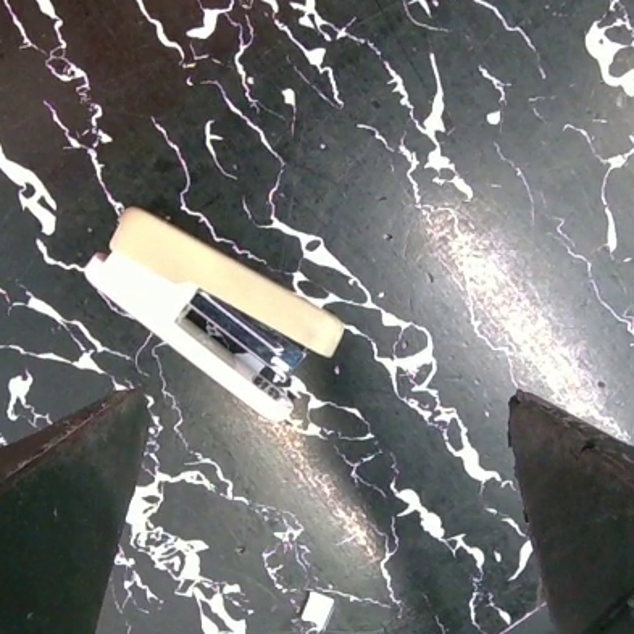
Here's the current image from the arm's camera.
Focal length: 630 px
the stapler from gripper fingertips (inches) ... 5.2
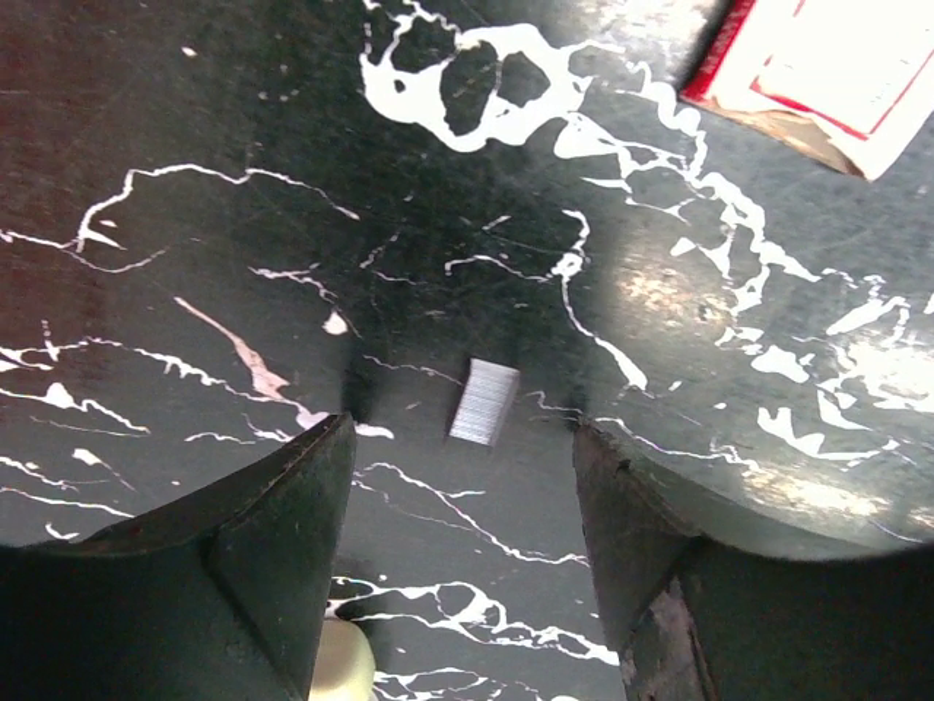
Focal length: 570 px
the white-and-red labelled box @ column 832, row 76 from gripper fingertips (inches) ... 4.2
